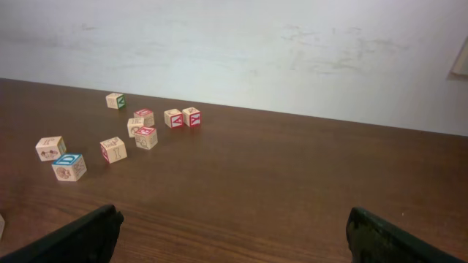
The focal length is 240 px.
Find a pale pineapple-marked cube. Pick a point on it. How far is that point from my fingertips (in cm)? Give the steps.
Where the fingertips would meet: pixel (231, 217), depth ≈ 9.5 cm
Pale pineapple-marked cube: pixel (172, 114), depth ≈ 51.4 cm
Forward = object depth − fingertip depth = 51.4 − 9.5 = 41.9 cm
Right of the fingertips ≈ -12.8 cm
Down from the fingertips ≈ -7.0 cm
Straight-line distance = √(forward² + right² + down²) = √(41.9² + (-12.8)² + (-7.0)²) = 44.4 cm
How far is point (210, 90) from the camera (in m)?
0.639
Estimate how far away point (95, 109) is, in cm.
58.6
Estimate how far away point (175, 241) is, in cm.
27.7
